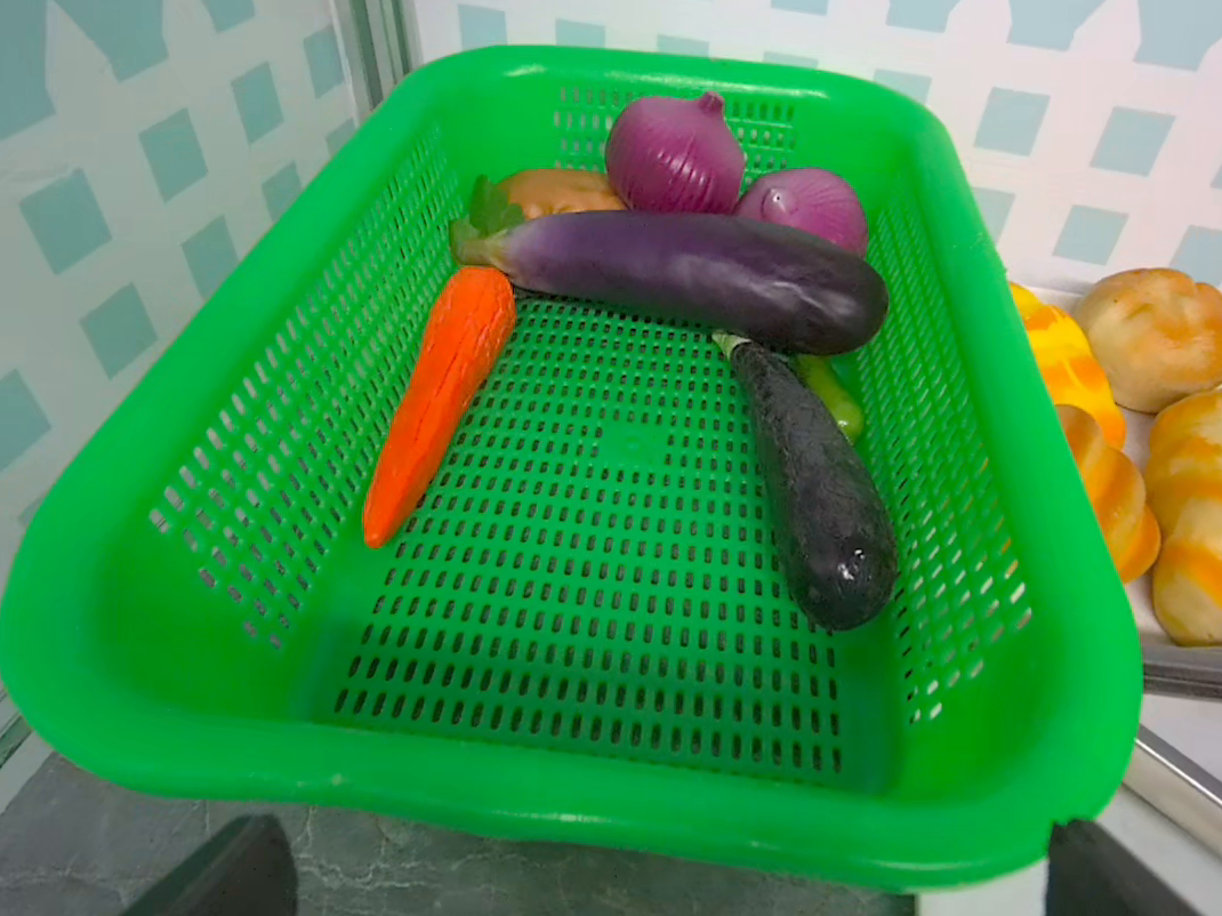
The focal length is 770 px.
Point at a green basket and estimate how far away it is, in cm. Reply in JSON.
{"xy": [111, 621], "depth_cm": 18.0}
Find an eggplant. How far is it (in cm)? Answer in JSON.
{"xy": [691, 279], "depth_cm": 34.4}
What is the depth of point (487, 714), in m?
0.253
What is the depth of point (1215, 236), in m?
0.413
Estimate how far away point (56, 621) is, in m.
0.167
